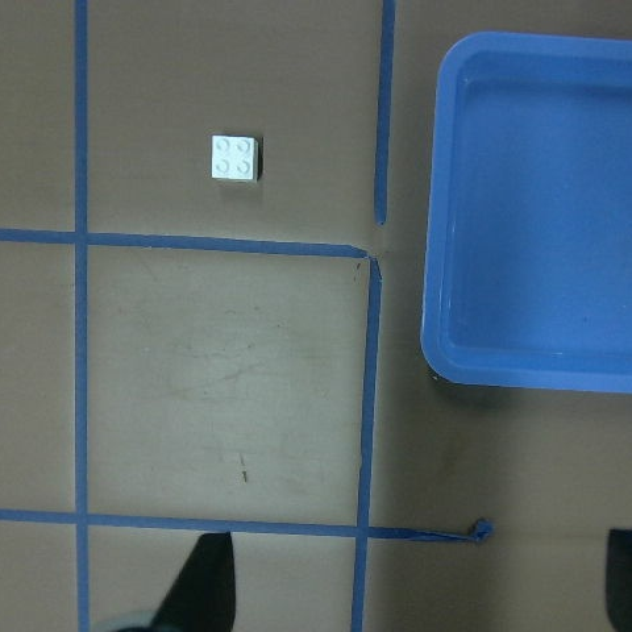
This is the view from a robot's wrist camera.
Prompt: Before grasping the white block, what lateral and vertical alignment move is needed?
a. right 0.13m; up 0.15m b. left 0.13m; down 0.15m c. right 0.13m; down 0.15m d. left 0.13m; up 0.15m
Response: d.

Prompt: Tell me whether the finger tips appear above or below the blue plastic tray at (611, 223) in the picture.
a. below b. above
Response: a.

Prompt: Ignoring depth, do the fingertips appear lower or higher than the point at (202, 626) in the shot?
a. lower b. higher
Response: b.

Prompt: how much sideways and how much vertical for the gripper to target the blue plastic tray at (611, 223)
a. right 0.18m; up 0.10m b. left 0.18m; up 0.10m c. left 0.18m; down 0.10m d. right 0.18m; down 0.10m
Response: a.

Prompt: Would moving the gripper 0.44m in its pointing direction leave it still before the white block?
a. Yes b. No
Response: b.

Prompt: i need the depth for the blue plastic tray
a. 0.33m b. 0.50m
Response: b.

